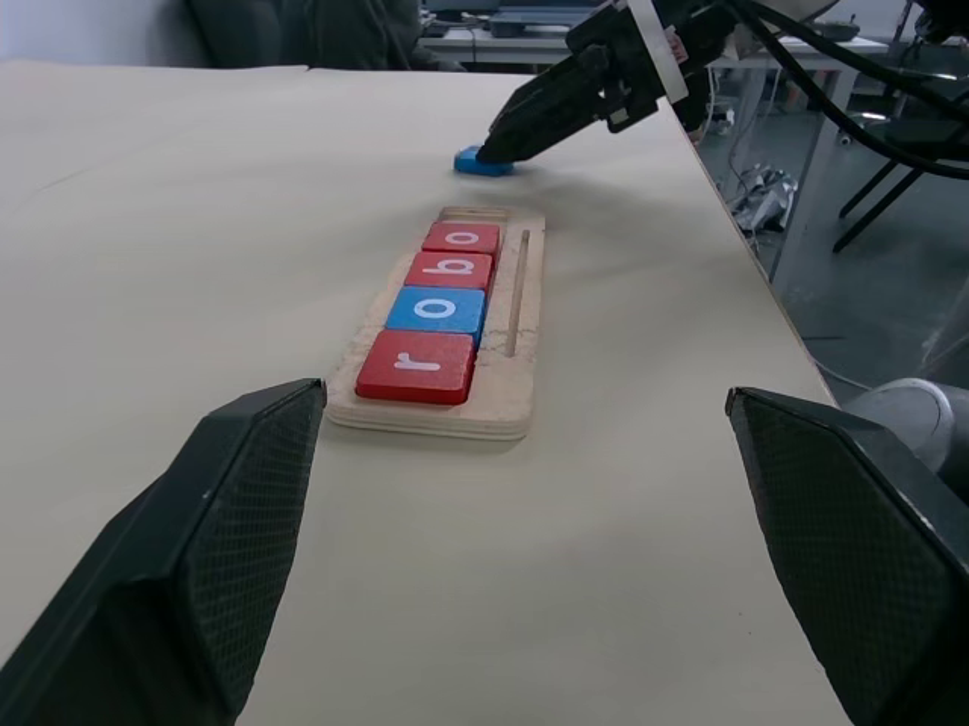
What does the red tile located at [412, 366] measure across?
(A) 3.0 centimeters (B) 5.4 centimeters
A
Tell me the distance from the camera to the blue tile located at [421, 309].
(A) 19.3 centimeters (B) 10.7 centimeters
A
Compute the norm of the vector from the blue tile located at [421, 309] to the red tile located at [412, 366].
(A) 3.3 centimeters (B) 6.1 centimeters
A
